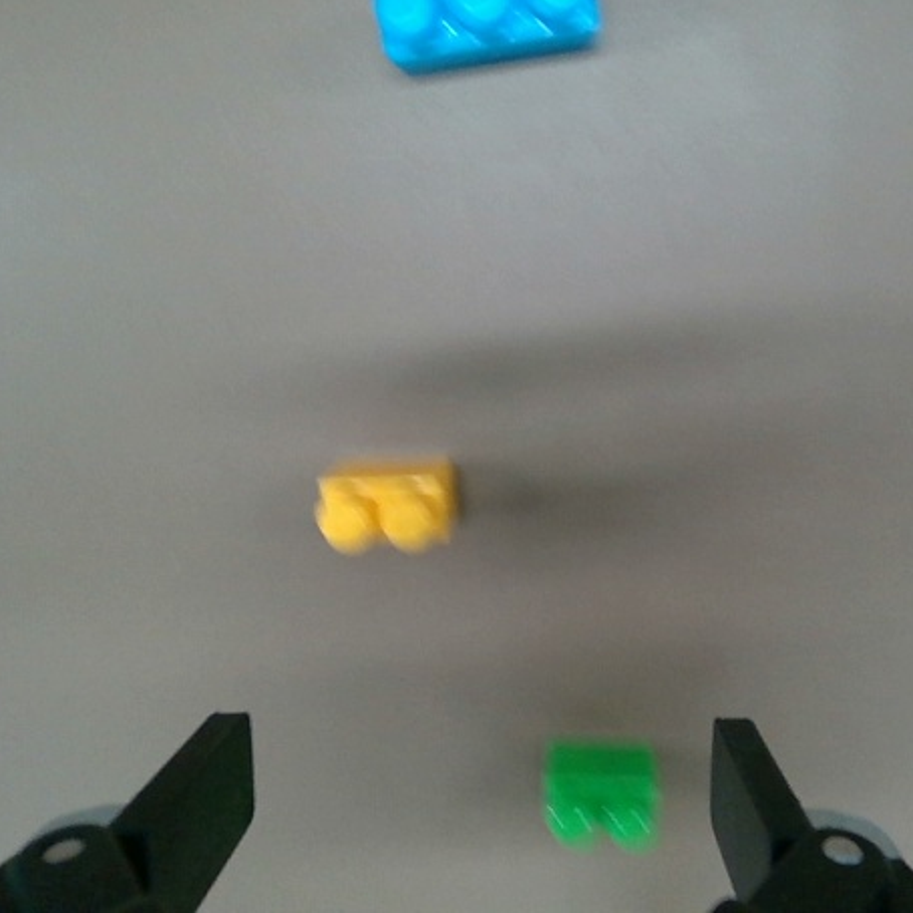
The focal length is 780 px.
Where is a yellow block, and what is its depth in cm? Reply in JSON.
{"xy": [393, 501], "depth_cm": 39.6}
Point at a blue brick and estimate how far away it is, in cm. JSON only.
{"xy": [477, 13], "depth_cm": 32.1}
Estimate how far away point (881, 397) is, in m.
0.409
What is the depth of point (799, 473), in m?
0.422
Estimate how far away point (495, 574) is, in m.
0.446
